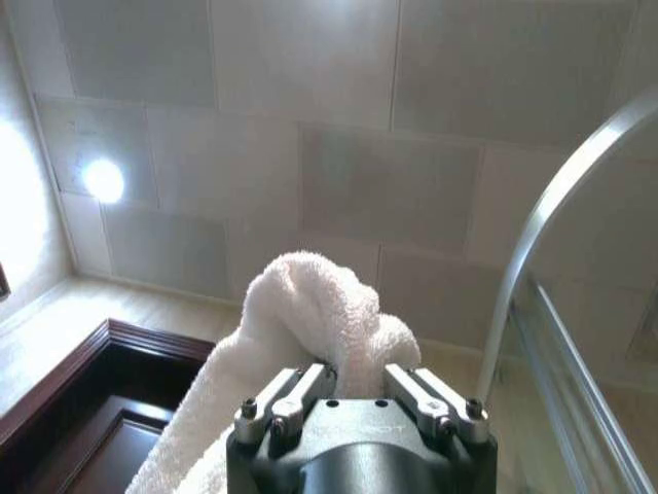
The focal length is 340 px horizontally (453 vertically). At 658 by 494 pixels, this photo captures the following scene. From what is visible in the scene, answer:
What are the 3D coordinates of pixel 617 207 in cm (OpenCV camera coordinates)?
(85.8, -10.5, 99.3)

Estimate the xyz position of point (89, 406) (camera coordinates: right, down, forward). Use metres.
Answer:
(-0.864, 0.407, 1.180)

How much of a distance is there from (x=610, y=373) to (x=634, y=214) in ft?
1.479

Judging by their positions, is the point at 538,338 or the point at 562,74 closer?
the point at 538,338

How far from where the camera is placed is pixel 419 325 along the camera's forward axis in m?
1.302

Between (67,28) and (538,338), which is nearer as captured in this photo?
(538,338)

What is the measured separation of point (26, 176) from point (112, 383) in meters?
0.750

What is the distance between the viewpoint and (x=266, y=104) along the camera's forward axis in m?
1.158

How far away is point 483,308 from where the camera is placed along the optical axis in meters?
1.232

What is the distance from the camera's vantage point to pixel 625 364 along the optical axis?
1145 millimetres

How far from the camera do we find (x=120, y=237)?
1486mm

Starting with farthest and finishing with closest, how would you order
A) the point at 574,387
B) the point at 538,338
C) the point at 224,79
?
the point at 224,79, the point at 538,338, the point at 574,387

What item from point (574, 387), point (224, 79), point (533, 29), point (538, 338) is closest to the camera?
point (574, 387)

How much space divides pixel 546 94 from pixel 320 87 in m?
0.682

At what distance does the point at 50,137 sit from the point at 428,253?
5.207 ft

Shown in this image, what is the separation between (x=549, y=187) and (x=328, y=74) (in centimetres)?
69.2

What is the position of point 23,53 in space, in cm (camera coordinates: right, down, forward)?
(-120.2, -58.6, 129.3)

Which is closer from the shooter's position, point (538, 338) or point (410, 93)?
point (538, 338)

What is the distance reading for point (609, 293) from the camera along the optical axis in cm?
107.9

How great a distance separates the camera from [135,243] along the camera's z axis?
1478mm

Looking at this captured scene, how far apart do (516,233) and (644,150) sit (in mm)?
349

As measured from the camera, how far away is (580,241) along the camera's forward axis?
1050 millimetres

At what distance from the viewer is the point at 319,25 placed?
104.4cm
